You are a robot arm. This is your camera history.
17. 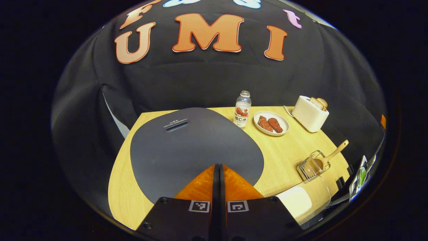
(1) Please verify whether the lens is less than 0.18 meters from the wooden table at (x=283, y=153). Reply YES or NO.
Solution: NO.
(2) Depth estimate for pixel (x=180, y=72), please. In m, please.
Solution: 0.548
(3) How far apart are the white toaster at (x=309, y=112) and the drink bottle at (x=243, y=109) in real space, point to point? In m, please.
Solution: 0.423
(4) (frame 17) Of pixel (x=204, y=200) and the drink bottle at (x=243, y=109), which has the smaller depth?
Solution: pixel (x=204, y=200)
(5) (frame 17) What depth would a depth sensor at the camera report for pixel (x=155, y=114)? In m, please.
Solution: 0.644
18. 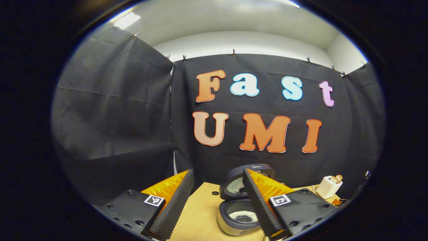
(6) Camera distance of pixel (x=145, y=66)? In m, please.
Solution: 0.680
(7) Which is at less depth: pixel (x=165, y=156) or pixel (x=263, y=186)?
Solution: pixel (x=263, y=186)
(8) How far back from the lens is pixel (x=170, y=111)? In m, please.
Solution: 1.028
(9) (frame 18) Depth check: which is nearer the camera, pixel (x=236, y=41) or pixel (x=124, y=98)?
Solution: pixel (x=124, y=98)
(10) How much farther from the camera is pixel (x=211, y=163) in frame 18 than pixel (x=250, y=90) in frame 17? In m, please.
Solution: 0.258
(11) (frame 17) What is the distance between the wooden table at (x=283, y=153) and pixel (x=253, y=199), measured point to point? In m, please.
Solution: 0.406
